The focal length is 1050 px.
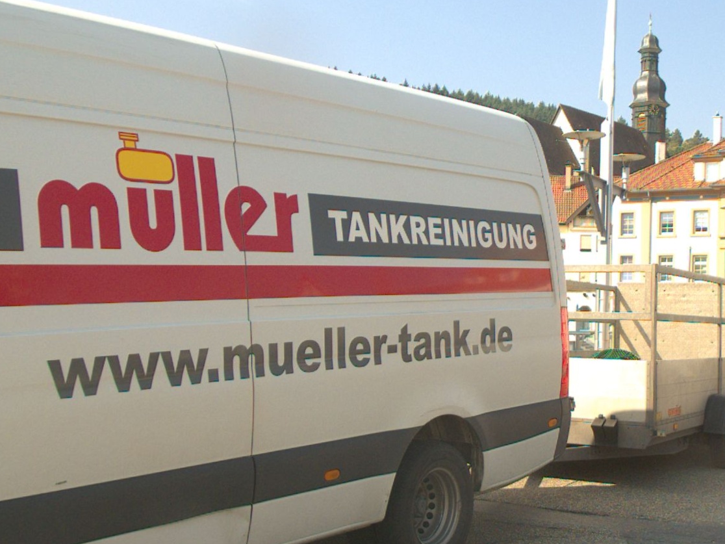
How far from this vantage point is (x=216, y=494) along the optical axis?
4.42 meters

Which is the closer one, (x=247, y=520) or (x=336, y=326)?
(x=247, y=520)

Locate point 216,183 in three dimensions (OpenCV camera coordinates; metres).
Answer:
(-0.63, -0.37, 4.63)

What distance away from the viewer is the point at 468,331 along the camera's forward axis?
5.88 metres

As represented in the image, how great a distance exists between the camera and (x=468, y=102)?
250 inches

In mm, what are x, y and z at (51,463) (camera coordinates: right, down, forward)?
(-1116, 659, 3890)

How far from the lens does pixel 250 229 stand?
4.72 metres

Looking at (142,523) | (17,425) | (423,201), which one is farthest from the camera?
(423,201)

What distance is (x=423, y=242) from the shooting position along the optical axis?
5.67 meters

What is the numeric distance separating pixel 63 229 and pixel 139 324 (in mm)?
474

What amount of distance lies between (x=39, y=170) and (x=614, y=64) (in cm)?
1772

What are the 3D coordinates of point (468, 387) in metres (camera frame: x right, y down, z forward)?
(0.59, 0.62, 5.87)

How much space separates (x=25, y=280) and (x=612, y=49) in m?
17.9

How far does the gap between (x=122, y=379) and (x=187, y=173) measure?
874mm

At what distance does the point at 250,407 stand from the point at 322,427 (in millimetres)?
466

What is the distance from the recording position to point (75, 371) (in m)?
4.02

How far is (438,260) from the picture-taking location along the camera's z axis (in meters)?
5.73

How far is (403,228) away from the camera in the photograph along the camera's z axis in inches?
219

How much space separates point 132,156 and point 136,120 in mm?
183

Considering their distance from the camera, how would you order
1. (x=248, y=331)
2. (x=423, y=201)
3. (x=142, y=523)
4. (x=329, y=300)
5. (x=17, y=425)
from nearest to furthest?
1. (x=17, y=425)
2. (x=142, y=523)
3. (x=248, y=331)
4. (x=329, y=300)
5. (x=423, y=201)

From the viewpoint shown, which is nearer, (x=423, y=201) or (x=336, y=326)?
(x=336, y=326)

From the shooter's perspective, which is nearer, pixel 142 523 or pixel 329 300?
pixel 142 523

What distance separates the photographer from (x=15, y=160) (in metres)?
3.96
